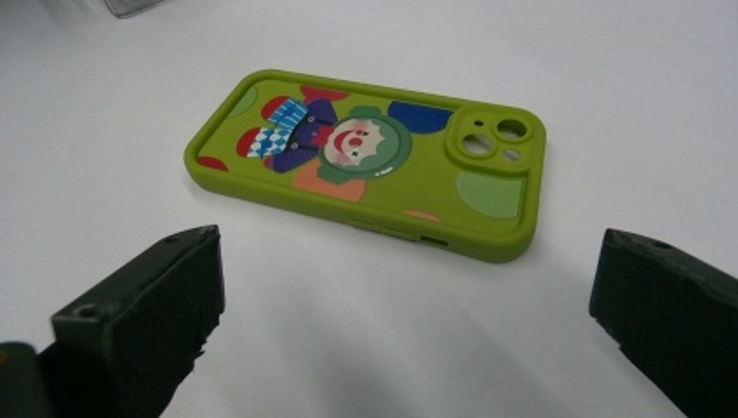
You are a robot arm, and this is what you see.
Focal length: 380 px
Relative to the camera, pixel 171,148 sits at a depth of 19 cm.
Between the green phone case at 375,157 and pixel 632,300, the one lying at greater depth is the green phone case at 375,157.
From the viewpoint of this photo, pixel 25,338 is 14 cm away.
Ranking pixel 178,209 and pixel 308,349 by depth, the farther comes out as pixel 178,209.
In this photo, of pixel 317,72 and pixel 510,263, the one closer to the camera is pixel 510,263.
The real-world distance between pixel 632,300 and the green phone case at 375,157 is approximately 11 cm.
Measured point to point, pixel 317,72 and pixel 171,148 are 9 cm apart.
